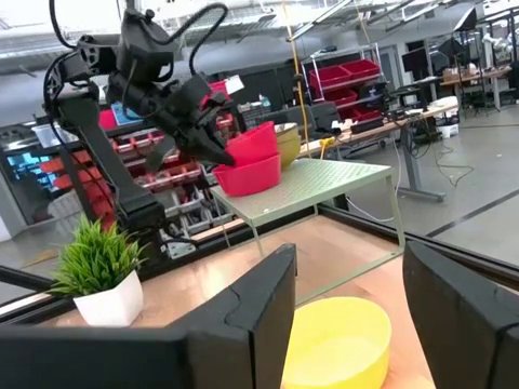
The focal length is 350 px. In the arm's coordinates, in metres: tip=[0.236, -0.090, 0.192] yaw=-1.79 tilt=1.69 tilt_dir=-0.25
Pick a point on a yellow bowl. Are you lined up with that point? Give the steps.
Yellow bowl: pixel (333, 340)
Going straight down, the gripper lands: below the image
Offset right in the image ≈ -0.038 m
Offset up in the image ≈ 0.218 m
Image right, in the arm's axes = (cos(yaw), sin(yaw)) = (cos(-1.79), sin(-1.79)) = (-0.217, -0.976)
Image up, in the arm's axes = (-sin(yaw), cos(yaw)) = (0.976, -0.217)
Move = offset right * image right + offset up * image up = -0.038 * (-0.217, -0.976) + 0.218 * (0.976, -0.217) = (0.221, -0.010) m
New position = tip + move = (0.236, -0.090) + (0.221, -0.010) = (0.457, -0.100) m
Distance to move = sqrt(0.221^2 + (-0.010)^2) = 0.221 m
Lined up (within 0.02 m)? 0.221 >= 0.02, so no
